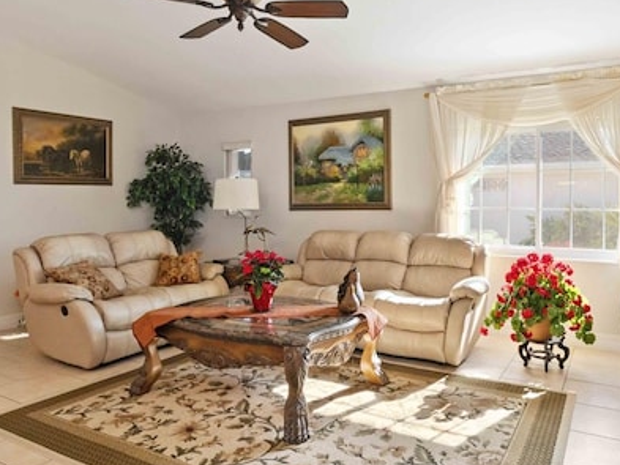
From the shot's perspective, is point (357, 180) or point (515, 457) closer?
point (515, 457)

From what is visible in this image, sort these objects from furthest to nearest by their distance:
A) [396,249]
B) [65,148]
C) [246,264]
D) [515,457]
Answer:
[65,148], [396,249], [246,264], [515,457]

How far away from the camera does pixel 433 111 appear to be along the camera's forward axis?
449cm

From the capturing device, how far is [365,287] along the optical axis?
4468mm

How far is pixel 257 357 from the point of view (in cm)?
273

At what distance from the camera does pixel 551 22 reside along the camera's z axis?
3.15 meters

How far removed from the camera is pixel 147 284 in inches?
194

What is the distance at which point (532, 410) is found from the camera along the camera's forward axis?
2.71 metres

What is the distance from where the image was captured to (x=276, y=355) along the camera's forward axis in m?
2.66

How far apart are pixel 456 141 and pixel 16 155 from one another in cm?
449

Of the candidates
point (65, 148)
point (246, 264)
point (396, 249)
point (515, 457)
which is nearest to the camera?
point (515, 457)

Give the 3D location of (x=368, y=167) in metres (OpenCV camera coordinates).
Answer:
(0.65, -0.70, 5.02)

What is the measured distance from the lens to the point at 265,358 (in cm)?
271

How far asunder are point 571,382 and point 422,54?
287 centimetres

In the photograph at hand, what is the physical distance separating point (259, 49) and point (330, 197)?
1724 millimetres

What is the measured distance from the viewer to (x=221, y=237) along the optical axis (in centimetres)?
637

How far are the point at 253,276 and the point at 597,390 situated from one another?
7.92ft

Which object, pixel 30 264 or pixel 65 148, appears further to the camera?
pixel 65 148

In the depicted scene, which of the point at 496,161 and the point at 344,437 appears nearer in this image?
the point at 344,437

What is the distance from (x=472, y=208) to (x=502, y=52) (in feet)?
4.99

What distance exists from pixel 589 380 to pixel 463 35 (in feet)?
9.03

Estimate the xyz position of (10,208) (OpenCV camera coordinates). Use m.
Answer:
(-3.01, -0.26, 5.28)

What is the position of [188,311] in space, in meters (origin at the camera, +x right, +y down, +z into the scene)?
(-0.76, 0.50, 3.21)
